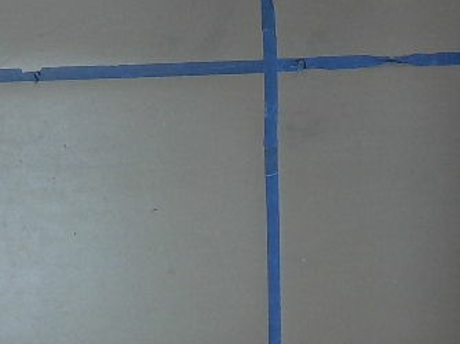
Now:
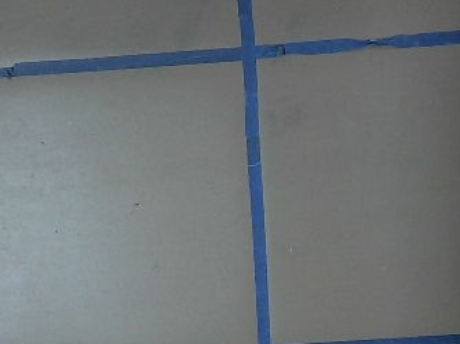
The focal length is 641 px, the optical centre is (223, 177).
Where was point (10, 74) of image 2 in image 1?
[37, 78]
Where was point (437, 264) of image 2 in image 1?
[447, 279]
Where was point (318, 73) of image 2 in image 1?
[337, 88]
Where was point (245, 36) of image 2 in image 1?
[268, 49]
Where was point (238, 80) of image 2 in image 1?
[259, 92]
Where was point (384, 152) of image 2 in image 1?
[399, 166]
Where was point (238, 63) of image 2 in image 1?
[260, 76]
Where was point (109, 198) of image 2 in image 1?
[128, 203]
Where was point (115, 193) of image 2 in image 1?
[134, 198]
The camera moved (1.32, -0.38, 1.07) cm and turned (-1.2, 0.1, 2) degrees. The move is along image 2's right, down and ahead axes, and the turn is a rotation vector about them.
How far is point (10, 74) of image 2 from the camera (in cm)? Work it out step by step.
Same point in image 1: (37, 78)
Lens distortion: small
Without the rotation = (37, 78) rotated by (1.2, -0.1, -2) degrees = (32, 71)
Disparity in x = 32 - 10 = 22 px
Pixels from centre = 32 - 223 = -191 px
Depth = (focal length * move right - pixels from centre * move ahead) / disparity = (641 * 1.32 - (-191) * 1.07) / 22 = (846.12 - (-204.37)) / 22 = 1050.49 / 22 = 47.7 cm
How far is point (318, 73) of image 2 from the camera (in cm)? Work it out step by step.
Same point in image 1: (337, 88)
Lens distortion: small
Without the rotation = (337, 88) rotated by (1.2, -0.1, -2) degrees = (333, 70)
Disparity in x = 333 - 318 = 15 px
Pixels from centre = 333 - 223 = 110 px
Depth = (focal length * move right - pixels from centre * move ahead) / disparity = (641 * 1.32 - 110 * 1.07) / 15 = (846.12 - 117.7) / 15 = 728.42 / 15 = 48.6 cm
